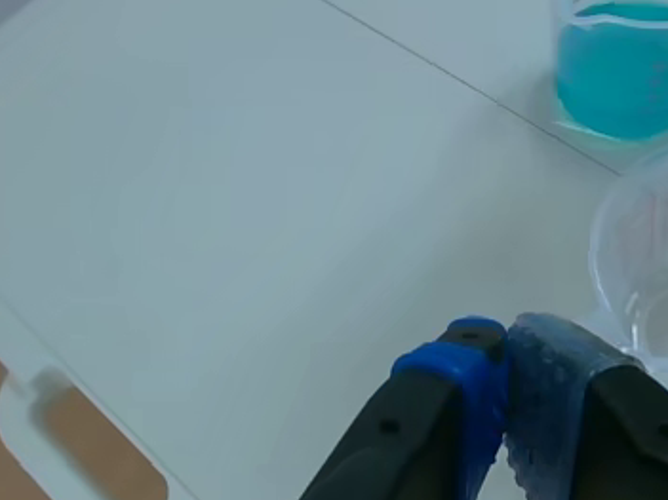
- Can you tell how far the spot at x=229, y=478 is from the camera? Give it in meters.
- 0.328 meters
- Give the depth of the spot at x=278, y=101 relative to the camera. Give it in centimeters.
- 43.0 centimeters
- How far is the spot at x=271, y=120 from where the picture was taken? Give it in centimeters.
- 42.6 centimeters
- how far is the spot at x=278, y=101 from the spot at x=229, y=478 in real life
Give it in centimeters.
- 20.9 centimeters
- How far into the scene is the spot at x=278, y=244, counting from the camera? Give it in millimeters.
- 385 millimeters
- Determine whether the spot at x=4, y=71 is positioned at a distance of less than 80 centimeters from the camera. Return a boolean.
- True
